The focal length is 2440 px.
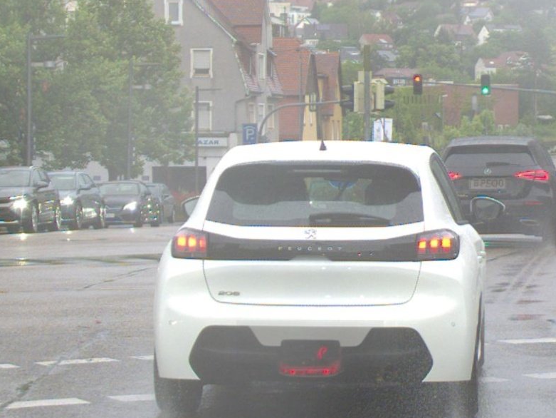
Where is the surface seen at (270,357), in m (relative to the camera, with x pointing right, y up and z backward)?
(-0.04, -0.71, -11.75)

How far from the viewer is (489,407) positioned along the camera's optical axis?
1184 cm

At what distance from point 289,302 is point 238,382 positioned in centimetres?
46

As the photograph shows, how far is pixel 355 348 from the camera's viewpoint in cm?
1167

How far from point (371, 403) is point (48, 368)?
398 centimetres

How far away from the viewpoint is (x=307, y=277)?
11.8 metres

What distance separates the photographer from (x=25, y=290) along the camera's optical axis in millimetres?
23583

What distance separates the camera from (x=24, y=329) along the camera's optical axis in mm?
18867

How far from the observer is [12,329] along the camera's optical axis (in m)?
18.4

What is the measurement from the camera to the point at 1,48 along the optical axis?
3139 inches

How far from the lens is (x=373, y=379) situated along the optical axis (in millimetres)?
11787

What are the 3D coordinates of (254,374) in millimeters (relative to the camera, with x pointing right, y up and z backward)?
(-113, -784, -11706)

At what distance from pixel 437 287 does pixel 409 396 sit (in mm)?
540

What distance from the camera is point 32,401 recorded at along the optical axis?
1354cm

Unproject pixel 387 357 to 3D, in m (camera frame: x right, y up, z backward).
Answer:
(0.53, -0.70, -11.70)
